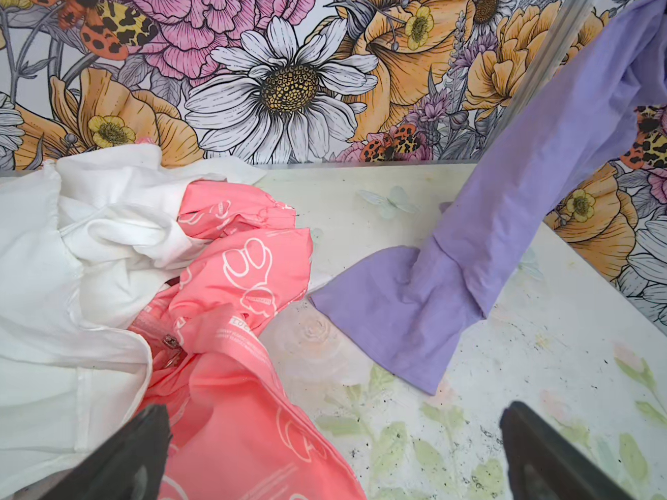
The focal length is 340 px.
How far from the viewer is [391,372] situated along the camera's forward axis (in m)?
0.408

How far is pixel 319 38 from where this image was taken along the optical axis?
0.543 m

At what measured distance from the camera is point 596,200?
2.289 ft

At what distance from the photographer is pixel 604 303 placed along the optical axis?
1.906 ft

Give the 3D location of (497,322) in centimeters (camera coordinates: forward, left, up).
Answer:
(49.8, -23.7, -9.7)

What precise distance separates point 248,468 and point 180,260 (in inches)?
6.94

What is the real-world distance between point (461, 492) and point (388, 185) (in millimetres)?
482

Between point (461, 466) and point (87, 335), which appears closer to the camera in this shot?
point (87, 335)

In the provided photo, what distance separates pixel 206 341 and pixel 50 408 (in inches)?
4.30

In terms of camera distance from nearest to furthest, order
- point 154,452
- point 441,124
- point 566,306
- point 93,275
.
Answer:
1. point 154,452
2. point 93,275
3. point 566,306
4. point 441,124

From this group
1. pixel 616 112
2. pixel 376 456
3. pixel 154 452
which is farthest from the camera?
pixel 616 112

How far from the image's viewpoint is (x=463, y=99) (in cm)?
74.3

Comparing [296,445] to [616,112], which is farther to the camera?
[616,112]

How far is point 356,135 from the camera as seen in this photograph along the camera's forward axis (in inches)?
27.60

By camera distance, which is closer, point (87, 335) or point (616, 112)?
point (87, 335)

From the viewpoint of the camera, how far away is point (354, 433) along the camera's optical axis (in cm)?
35.5

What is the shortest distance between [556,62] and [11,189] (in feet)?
3.052

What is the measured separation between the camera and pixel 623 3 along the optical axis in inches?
23.88

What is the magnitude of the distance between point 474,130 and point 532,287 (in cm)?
42.0

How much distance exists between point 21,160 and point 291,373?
0.503m

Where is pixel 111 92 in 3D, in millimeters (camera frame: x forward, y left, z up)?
(489, 321, 215)

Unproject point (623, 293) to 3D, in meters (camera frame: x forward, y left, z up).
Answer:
(0.679, -0.577, -0.079)

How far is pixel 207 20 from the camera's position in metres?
0.471
